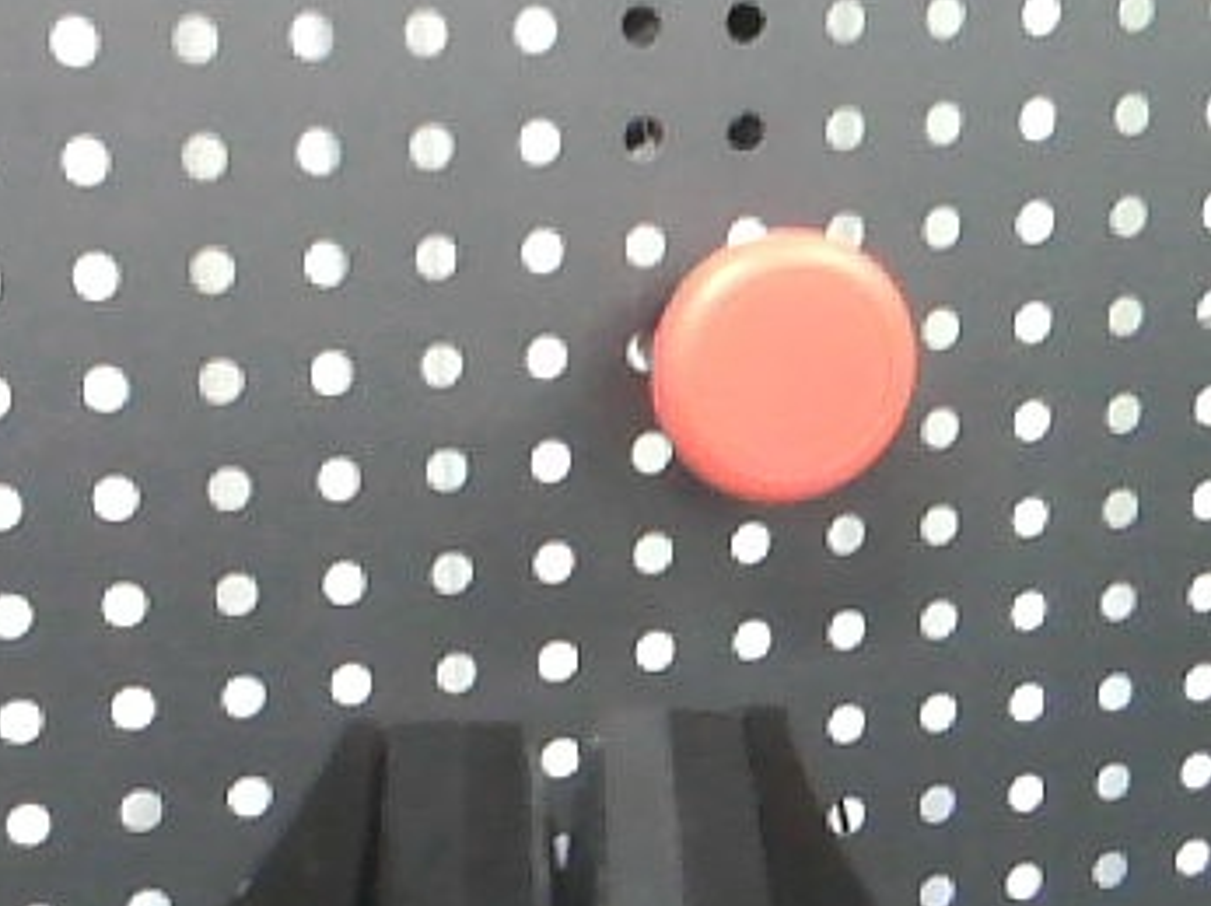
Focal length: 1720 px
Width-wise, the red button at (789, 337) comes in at 1.5 inches.
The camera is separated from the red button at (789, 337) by 9.7 inches.
